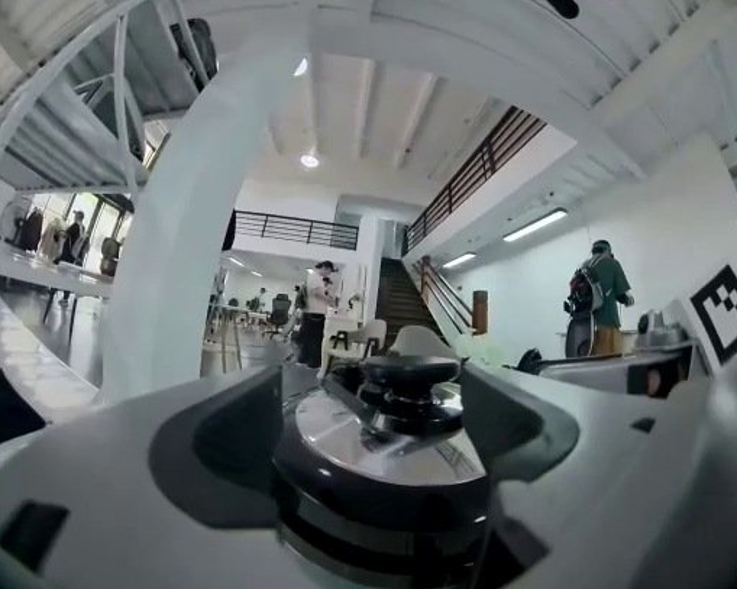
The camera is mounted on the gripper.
### what's the gap in depth from the surface at (461, 172) to the surface at (422, 295)
Around 1.20 meters, I think.

### Give me the range from the camera to the surface at (472, 281).
4.82 meters or so.

### Based on this photo, what's the distance between the surface at (472, 281) and the surface at (346, 204)?
Around 4.74 meters.

